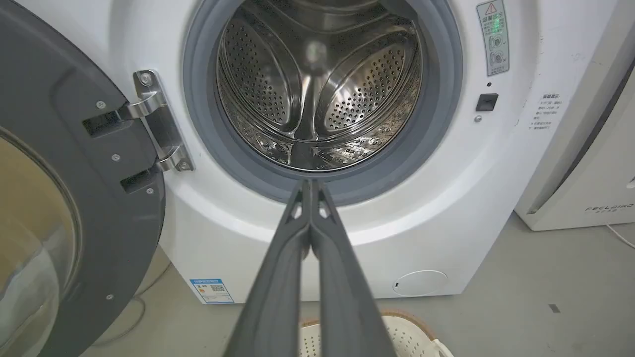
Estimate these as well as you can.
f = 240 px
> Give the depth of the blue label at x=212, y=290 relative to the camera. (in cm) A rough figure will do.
approximately 54 cm
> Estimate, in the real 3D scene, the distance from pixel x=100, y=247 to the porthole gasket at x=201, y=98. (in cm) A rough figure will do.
approximately 21 cm
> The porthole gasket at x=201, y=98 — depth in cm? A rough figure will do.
approximately 30 cm
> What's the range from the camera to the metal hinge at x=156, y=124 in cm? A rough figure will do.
approximately 31 cm
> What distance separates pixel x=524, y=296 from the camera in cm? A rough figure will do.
approximately 57 cm
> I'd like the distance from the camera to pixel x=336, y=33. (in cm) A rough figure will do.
approximately 58 cm
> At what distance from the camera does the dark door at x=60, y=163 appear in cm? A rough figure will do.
approximately 23 cm
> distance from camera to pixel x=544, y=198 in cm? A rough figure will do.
approximately 67 cm
